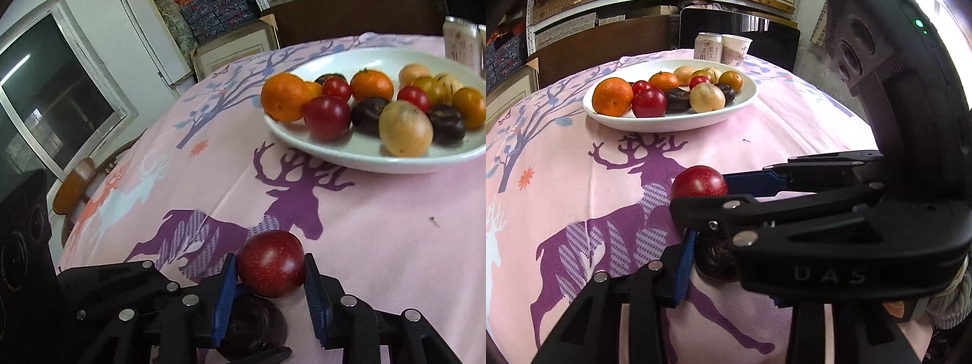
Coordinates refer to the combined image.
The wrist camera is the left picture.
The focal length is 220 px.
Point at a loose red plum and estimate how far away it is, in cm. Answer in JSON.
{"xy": [271, 263], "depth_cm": 10.4}
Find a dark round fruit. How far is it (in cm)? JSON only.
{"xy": [253, 328], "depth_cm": 9.8}
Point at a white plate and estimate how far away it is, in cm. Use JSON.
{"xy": [384, 166], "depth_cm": 11.9}
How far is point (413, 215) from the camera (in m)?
0.123
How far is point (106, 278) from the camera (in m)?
0.108
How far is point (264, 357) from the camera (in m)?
0.084
